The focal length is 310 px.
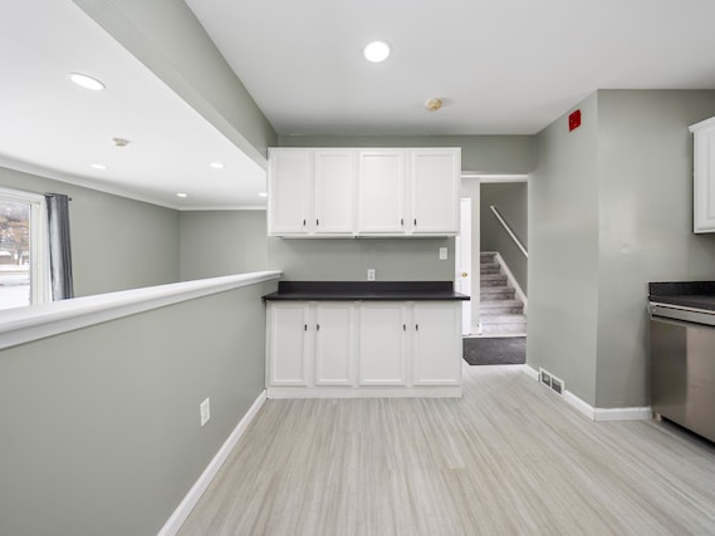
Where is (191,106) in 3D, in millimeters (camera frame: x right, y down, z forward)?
(-897, -882, 1735)

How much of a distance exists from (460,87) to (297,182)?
153 centimetres

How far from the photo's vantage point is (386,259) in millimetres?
3152

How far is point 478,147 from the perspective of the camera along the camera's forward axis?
3.14m

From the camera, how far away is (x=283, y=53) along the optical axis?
1945 millimetres

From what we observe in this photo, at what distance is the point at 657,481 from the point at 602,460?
0.82ft

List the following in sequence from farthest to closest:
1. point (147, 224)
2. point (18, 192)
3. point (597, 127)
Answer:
point (147, 224)
point (18, 192)
point (597, 127)

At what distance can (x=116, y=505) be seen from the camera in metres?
1.13

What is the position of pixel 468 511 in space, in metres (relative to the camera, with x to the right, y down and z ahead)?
(0.55, 1.20, 1.52)

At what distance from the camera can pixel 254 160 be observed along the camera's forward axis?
107 inches

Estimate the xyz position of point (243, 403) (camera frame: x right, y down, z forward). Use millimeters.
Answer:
(-826, 987, 2309)

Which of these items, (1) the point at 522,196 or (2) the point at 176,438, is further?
(1) the point at 522,196

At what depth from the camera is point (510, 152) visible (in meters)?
3.16

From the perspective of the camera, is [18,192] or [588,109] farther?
[18,192]

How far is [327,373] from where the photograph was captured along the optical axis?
2.78 meters

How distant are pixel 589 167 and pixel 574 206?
32 centimetres

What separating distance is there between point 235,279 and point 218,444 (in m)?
1.01

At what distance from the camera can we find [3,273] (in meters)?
3.46

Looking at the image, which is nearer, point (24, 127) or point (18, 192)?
point (24, 127)

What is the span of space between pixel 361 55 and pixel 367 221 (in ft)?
4.14

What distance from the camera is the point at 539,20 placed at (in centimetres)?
164

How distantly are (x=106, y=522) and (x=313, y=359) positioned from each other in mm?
1775

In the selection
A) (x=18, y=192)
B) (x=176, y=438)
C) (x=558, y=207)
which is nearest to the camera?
(x=176, y=438)
